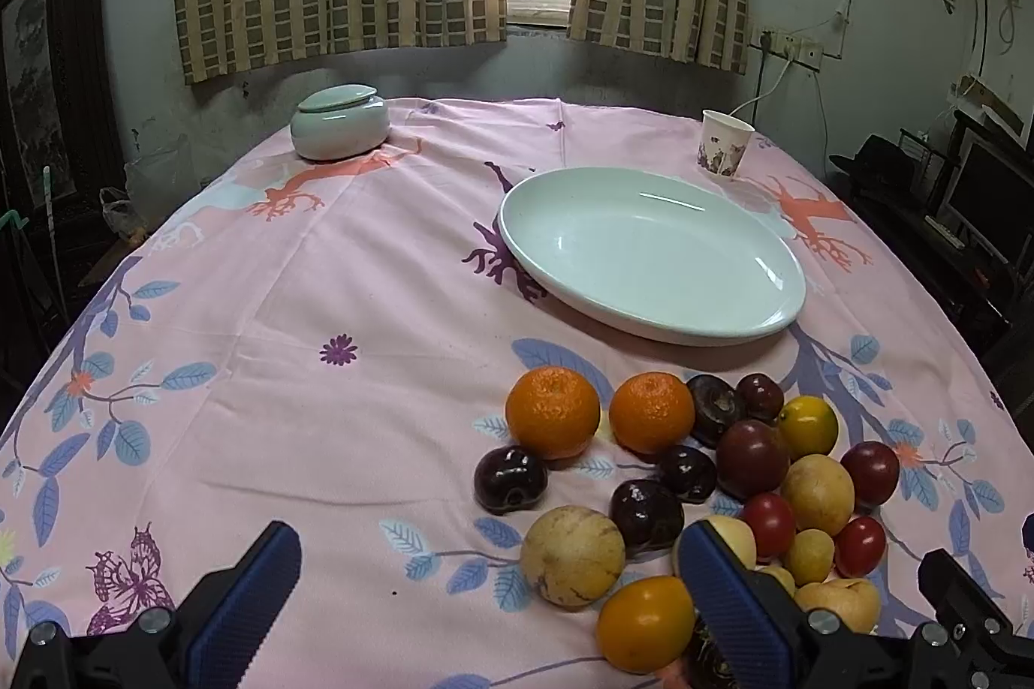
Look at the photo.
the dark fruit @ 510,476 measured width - 3 cm
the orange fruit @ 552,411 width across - 4 cm
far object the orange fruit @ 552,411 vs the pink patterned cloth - the pink patterned cloth
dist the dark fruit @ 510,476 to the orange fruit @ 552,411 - 4 cm
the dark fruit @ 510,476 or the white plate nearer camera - the dark fruit
